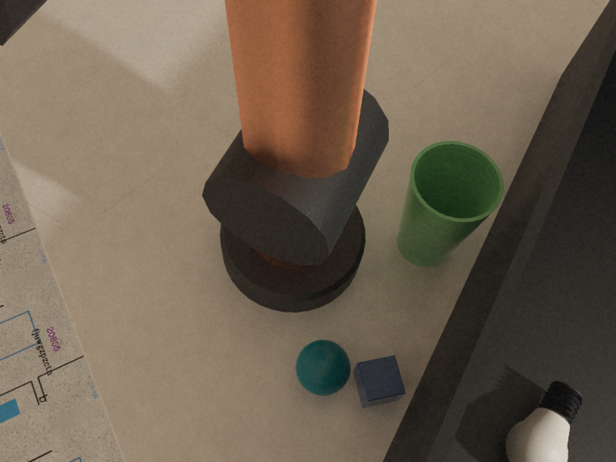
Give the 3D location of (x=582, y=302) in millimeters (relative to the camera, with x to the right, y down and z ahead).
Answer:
(240, 63, 521)

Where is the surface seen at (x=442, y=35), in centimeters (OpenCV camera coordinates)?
(14.8, -21.5, 65.6)

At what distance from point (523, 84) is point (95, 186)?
447mm

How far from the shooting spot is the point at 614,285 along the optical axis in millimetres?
530

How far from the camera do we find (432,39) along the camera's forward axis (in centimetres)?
65.2

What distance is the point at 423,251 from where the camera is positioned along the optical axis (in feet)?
1.629

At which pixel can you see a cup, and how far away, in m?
(451, 193), 0.507 m

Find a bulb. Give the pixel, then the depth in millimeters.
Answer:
[545, 427], 433 millimeters

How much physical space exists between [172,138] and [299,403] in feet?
0.912

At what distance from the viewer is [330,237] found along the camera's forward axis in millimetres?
374

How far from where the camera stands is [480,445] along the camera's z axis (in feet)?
1.517

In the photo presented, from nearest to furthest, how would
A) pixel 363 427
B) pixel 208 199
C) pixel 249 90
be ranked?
pixel 249 90 → pixel 208 199 → pixel 363 427

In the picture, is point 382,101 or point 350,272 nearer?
point 350,272

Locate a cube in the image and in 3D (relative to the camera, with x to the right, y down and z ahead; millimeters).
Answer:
(378, 381), at (53, 114, 453)

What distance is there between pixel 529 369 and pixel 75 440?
1.098 metres

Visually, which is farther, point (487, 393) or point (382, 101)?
point (382, 101)

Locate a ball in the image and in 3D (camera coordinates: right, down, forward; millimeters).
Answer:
[323, 367], at (11, 101, 443)

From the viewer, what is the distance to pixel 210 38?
2.080 feet

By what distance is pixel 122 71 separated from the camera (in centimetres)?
60.7

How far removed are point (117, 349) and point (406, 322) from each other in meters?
0.239

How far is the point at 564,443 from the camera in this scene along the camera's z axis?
431 millimetres
